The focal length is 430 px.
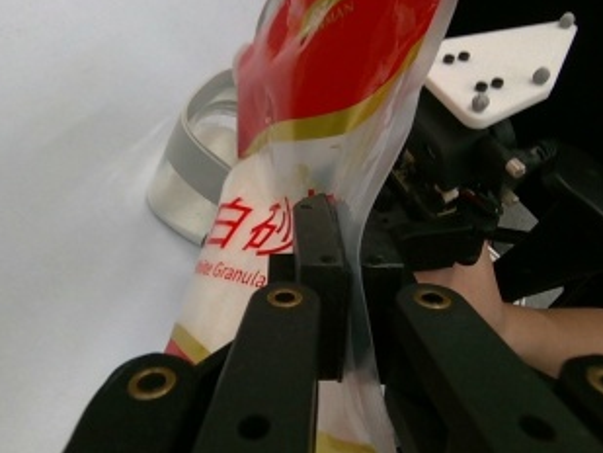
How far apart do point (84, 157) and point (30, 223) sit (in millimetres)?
61

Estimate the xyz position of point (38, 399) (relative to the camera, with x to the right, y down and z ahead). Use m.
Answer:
(-0.146, 0.096, 0.229)

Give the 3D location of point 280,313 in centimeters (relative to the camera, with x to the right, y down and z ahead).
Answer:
(-0.4, 1.5, 7.1)

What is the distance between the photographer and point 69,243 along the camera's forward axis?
0.268 metres

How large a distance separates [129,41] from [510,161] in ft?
1.064

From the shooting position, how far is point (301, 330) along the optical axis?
0.067 metres

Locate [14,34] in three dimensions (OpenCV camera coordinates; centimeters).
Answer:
(-21.2, -14.2, 30.4)

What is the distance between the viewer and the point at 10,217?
0.257 metres

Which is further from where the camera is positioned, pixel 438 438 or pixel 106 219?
pixel 106 219

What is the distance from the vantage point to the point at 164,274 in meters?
0.291

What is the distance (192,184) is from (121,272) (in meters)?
0.084

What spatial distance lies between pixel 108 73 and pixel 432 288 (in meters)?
0.335

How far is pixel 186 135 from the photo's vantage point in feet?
0.735

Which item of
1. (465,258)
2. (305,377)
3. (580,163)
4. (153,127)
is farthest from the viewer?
(580,163)

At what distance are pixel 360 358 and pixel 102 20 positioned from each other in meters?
0.374

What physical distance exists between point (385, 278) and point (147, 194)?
26.0 cm

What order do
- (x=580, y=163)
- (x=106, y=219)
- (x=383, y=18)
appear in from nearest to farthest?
(x=383, y=18), (x=106, y=219), (x=580, y=163)

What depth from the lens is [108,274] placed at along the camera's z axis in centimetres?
27.3

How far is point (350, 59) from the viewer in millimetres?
104

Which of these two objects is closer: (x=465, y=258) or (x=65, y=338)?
(x=465, y=258)

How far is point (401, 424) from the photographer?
7.4 centimetres

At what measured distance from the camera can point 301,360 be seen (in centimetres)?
6.1

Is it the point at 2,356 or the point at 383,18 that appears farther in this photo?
the point at 2,356
